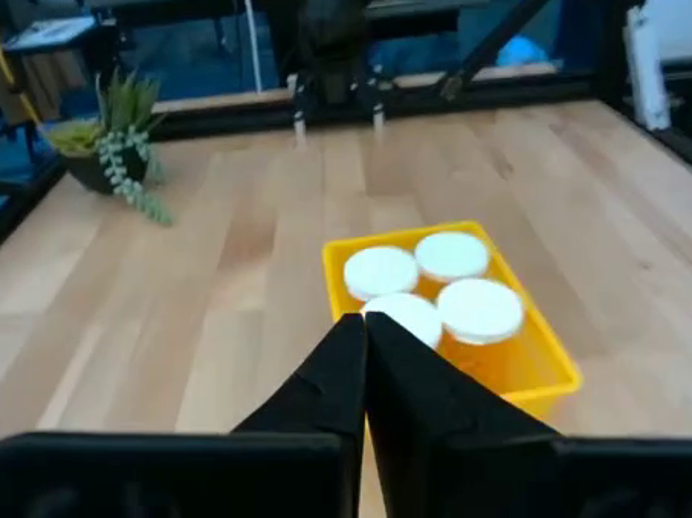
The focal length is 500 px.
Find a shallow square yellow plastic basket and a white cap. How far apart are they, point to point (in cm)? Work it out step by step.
Shallow square yellow plastic basket: pixel (535, 378), depth ≈ 26.3 cm
White cap: pixel (480, 306), depth ≈ 28.0 cm
Gap in the image plane ≈ 4.4 cm
Depth gap = 28.0 − 26.3 = 1.7 cm
Distance = √(gap in the image plane² + depth gap²) = √(4.4² + 1.7²) = 4.7 cm
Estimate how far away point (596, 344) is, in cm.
33.2
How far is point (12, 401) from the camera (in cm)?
34.2
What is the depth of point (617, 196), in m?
0.475
